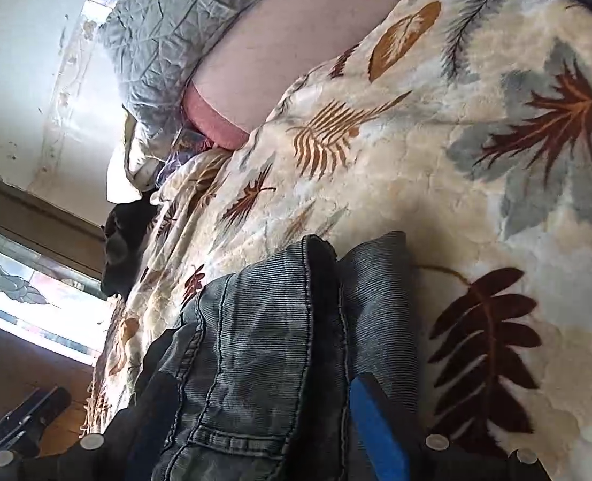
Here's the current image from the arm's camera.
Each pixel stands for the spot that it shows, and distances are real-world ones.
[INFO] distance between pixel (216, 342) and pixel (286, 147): 303 millimeters
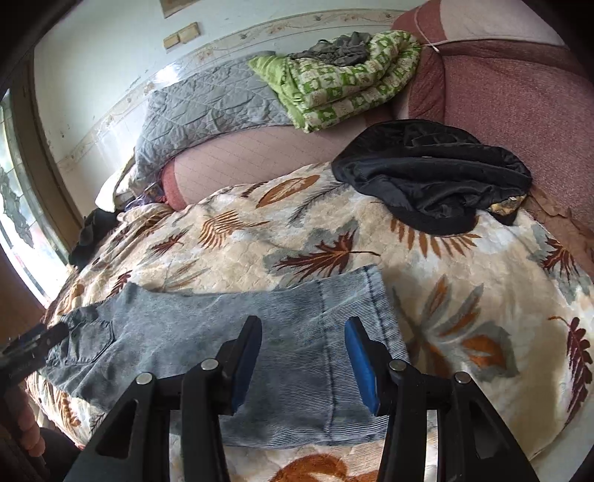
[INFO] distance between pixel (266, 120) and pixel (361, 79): 290 millimeters
